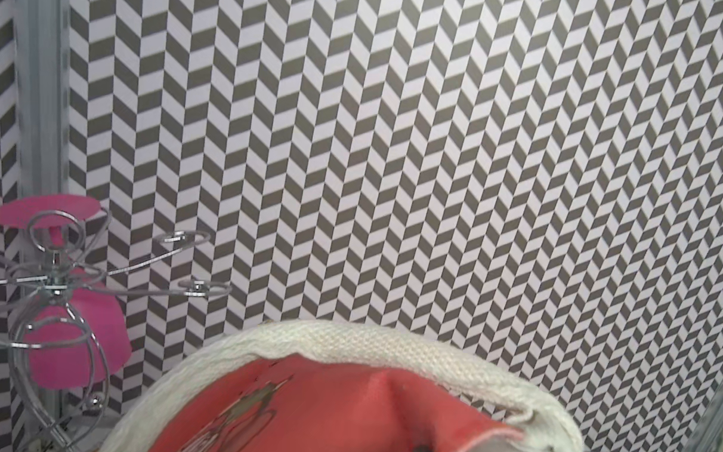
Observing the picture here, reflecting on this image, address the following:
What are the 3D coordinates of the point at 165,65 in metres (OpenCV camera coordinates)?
(-0.213, -0.166, 0.481)

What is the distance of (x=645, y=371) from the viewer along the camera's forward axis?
2.246ft

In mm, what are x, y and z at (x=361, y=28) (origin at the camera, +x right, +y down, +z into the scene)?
(5, -220, 484)

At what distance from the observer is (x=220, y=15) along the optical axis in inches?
18.36

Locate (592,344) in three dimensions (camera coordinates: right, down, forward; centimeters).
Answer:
(41.1, 19.6, 65.8)

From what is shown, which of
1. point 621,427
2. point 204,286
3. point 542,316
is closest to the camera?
point 204,286

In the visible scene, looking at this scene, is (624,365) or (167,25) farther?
(624,365)

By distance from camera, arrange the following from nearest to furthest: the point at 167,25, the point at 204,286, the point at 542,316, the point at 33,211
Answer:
the point at 33,211 → the point at 167,25 → the point at 204,286 → the point at 542,316

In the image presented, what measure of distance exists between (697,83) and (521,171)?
0.925 ft

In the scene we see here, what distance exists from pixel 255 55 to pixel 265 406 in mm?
437

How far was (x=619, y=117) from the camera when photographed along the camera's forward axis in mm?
534

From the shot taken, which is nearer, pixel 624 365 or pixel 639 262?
pixel 639 262

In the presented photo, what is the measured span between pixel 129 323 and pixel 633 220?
2.504 feet

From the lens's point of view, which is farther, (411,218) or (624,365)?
(624,365)

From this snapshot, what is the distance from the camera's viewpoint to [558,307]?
63.2 cm

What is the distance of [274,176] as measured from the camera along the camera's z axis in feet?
1.762

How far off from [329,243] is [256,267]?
104 mm

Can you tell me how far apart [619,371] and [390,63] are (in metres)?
0.645

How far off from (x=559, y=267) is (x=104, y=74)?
2.127 feet

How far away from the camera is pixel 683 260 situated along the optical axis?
61.6cm

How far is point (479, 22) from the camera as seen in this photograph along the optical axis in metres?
0.488

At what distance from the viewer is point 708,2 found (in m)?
0.485

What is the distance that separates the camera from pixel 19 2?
432 millimetres
